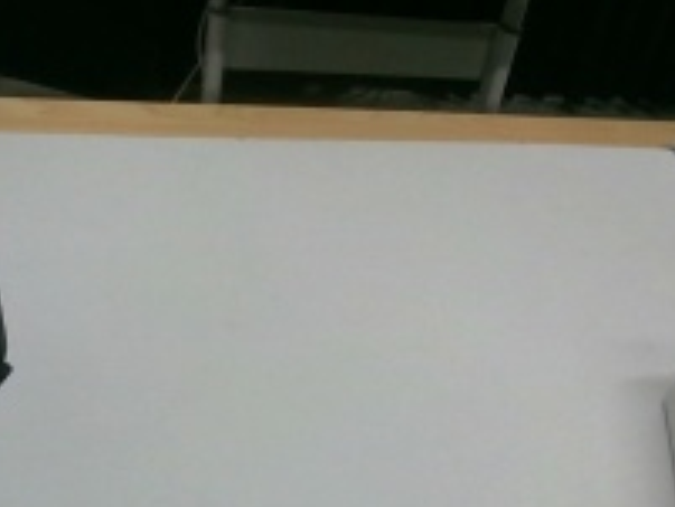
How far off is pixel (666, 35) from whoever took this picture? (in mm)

approx. 2496mm

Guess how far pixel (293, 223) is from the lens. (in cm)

approx. 38.6cm

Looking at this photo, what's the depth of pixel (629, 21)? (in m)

approx. 2.458m

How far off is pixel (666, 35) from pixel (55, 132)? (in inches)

approx. 99.0in

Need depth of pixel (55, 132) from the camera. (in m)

approx. 0.431m

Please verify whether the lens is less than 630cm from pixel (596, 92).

yes

